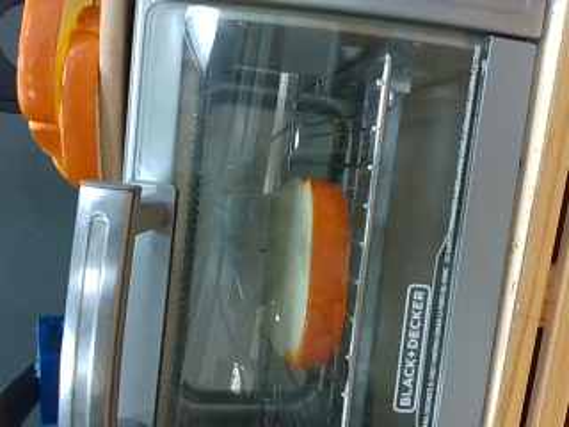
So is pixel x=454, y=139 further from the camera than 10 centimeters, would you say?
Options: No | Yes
Yes
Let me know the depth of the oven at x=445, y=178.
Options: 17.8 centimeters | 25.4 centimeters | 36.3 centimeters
25.4 centimeters
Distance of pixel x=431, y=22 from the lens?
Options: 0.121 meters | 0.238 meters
0.238 meters
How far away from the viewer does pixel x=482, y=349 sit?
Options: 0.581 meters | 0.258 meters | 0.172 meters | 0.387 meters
0.258 meters
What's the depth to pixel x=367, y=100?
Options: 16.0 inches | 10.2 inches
10.2 inches
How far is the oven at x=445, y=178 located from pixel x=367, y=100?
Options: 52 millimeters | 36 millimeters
52 millimeters
